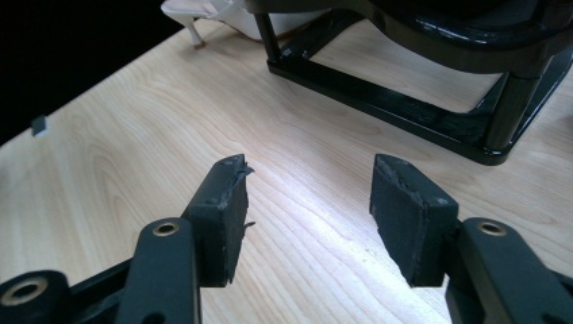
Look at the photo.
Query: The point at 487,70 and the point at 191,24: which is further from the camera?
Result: The point at 191,24.
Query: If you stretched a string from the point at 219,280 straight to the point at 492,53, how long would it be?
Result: ~7 in.
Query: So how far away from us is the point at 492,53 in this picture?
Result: ~6 in.
